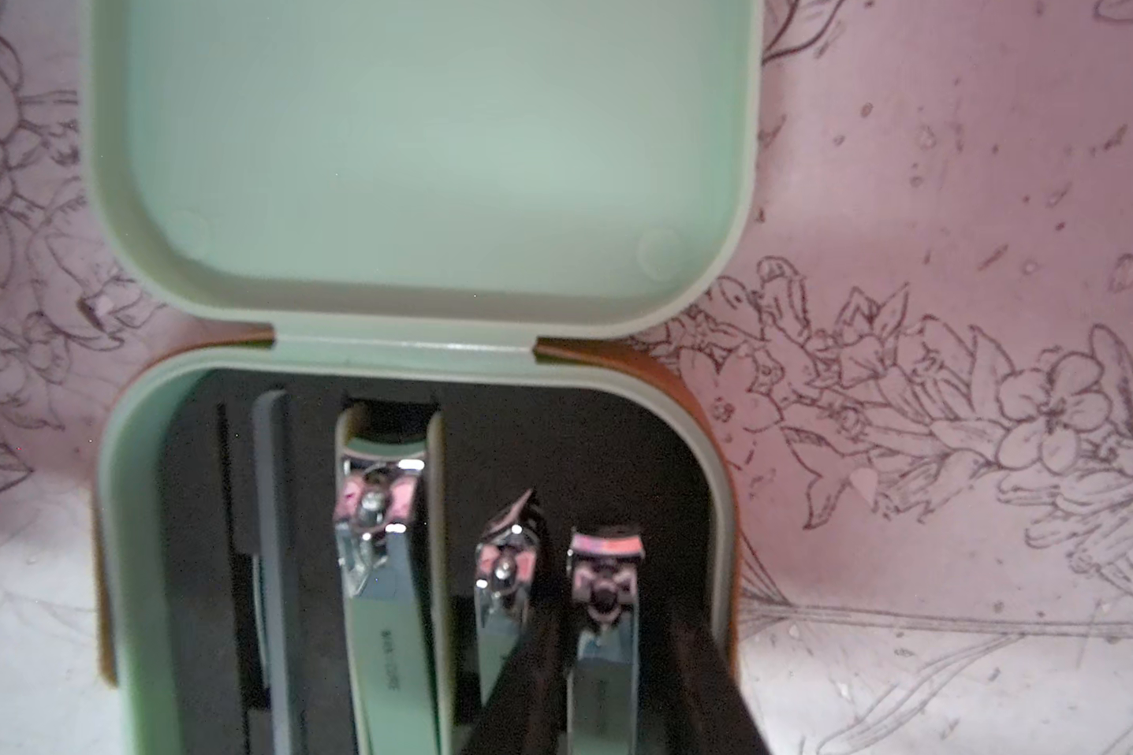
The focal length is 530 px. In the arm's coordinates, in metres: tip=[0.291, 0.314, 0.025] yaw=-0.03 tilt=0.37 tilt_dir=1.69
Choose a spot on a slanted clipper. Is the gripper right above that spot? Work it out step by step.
Slanted clipper: pixel (504, 585)
Where the gripper would land: (616, 629)
Offset right in the image ≈ -0.019 m
Offset up in the image ≈ 0.008 m
Image right, in the arm's axes = (cos(yaw), sin(yaw)) = (cos(-0.03), sin(-0.03)) = (1.000, -0.030)
Image up, in the arm's axes = (-sin(yaw), cos(yaw)) = (0.030, 1.000)
Move = offset right × image right + offset up × image up = -0.019 × (1.000, -0.030) + 0.008 × (0.030, 1.000) = (-0.019, 0.009) m
New position = tip + move = (0.291, 0.314) + (-0.019, 0.009) = (0.272, 0.323) m
Distance to move = √((-0.019)² + 0.009²) = 0.021 m
Lined up (within 0.02 m)? 0.021 ≥ 0.02, so no
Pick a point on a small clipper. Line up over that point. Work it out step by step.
Small clipper: pixel (602, 577)
Where the gripper would land: (616, 629)
Offset right in the image ≈ -0.002 m
Offset up in the image ≈ 0.013 m
Image right, in the arm's axes = (cos(yaw), sin(yaw)) = (cos(-0.03), sin(-0.03)) = (1.000, -0.030)
Image up, in the arm's axes = (-sin(yaw), cos(yaw)) = (0.030, 1.000)
Move = offset right × image right + offset up × image up = -0.002 × (1.000, -0.030) + 0.013 × (0.030, 1.000) = (-0.002, 0.013) m
New position = tip + move = (0.291, 0.314) + (-0.002, 0.013) = (0.289, 0.327) m
Distance to move = √((-0.002)² + 0.013²) = 0.013 m
Already lined up (within 0.02 m)? 0.013 < 0.02, so yes
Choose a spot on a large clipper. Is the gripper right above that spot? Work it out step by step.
Large clipper: pixel (393, 603)
Where the gripper would land: (616, 629)
Offset right in the image ≈ -0.039 m
Offset up in the image ≈ 0.006 m
Image right, in the arm's axes = (cos(yaw), sin(yaw)) = (cos(-0.03), sin(-0.03)) = (1.000, -0.030)
Image up, in the arm's axes = (-sin(yaw), cos(yaw)) = (0.030, 1.000)
Move = offset right × image right + offset up × image up = -0.039 × (1.000, -0.030) + 0.006 × (0.030, 1.000) = (-0.039, 0.007) m
New position = tip + move = (0.291, 0.314) + (-0.039, 0.007) = (0.252, 0.321) m
Distance to move = √((-0.039)² + 0.007²) = 0.040 m
Lined up (within 0.02 m)? 0.040 ≥ 0.02, so no
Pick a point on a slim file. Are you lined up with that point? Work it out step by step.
Slim file: pixel (269, 504)
Where the gripper would land: (616, 629)
Offset right in the image ≈ -0.063 m
Offset up in the image ≈ 0.020 m
Image right, in the arm's axes = (cos(yaw), sin(yaw)) = (cos(-0.03), sin(-0.03)) = (1.000, -0.030)
Image up, in the arm's axes = (-sin(yaw), cos(yaw)) = (0.030, 1.000)
Move = offset right × image right + offset up × image up = -0.063 × (1.000, -0.030) + 0.020 × (0.030, 1.000) = (-0.062, 0.022) m
New position = tip + move = (0.291, 0.314) + (-0.062, 0.022) = (0.229, 0.336) m
Distance to move = √((-0.062)² + 0.022²) = 0.066 m
Lined up (within 0.02 m)? 0.066 ≥ 0.02, so no
